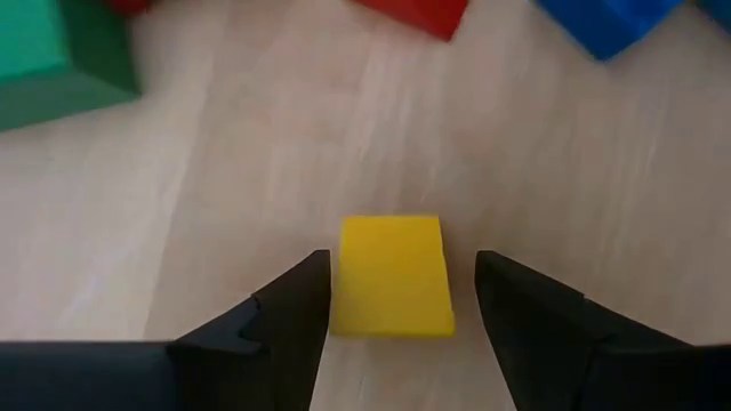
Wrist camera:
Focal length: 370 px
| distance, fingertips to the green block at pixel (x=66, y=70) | 10.3 cm. |
